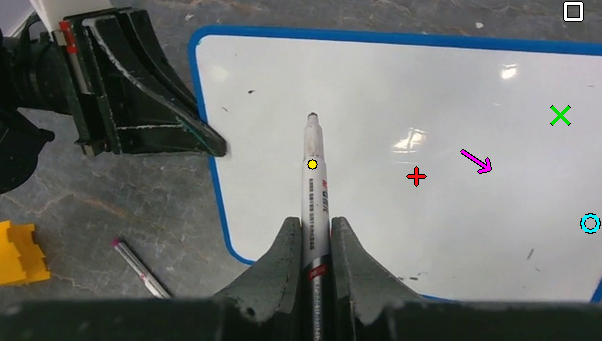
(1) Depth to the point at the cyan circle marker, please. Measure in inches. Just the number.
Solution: 8.9
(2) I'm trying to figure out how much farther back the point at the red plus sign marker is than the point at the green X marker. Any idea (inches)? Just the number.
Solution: 1.7
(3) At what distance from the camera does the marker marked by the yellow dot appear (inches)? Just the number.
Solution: 6.0
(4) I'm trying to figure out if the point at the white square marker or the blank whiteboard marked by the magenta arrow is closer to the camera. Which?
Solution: blank whiteboard marked by the magenta arrow
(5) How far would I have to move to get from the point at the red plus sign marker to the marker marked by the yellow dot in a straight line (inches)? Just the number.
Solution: 4.7
